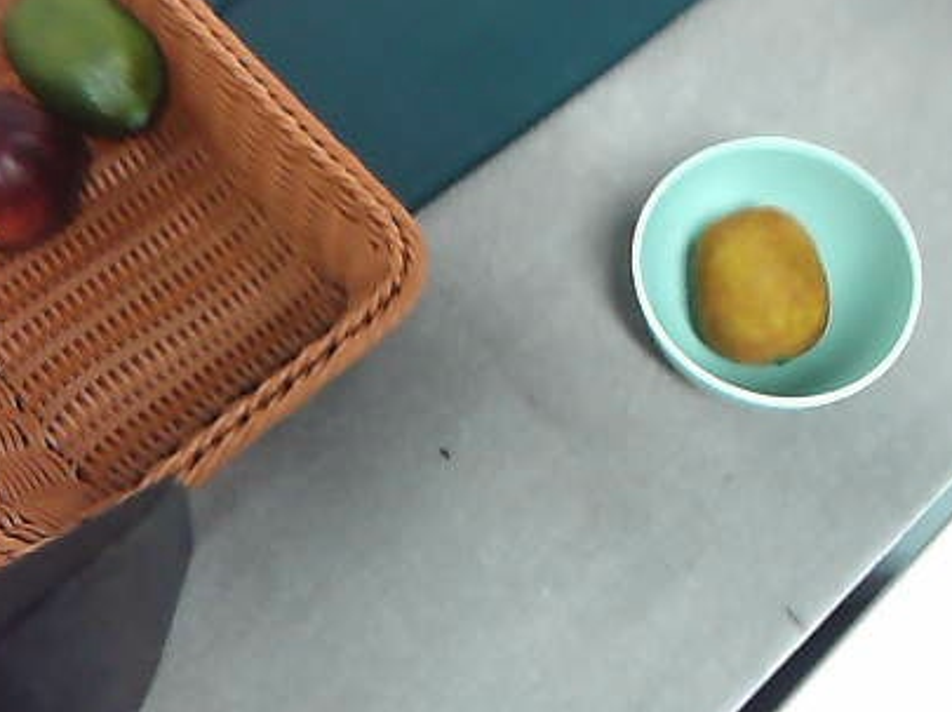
How should the golden fruit at pixel [762, 283] be displaced, using the camera's left/right, up/down and forward/back directions, so that it sits where the mint-teal bowl at pixel [870, 210] is? Give it in centimetres.

right 4.9, up 3.1, forward 1.7

Are the fingers to the right of the brown wicker basket at pixel [170, 294]? Return a boolean.

true

Would a 80 centimeters advance along the gripper axis leave the fingertips short of the level of the brown wicker basket at pixel [170, 294]? Return a boolean.

false

